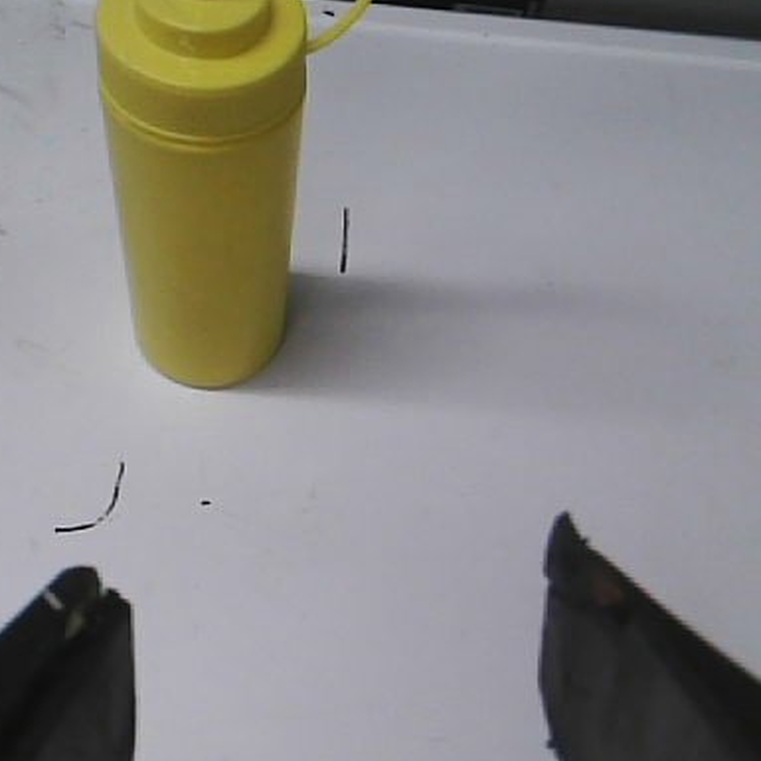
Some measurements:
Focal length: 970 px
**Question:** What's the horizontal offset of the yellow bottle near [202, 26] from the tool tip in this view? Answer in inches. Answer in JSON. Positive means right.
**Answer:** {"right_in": -1.3}

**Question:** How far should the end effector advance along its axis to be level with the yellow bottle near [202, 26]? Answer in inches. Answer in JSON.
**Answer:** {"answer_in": 7.1}

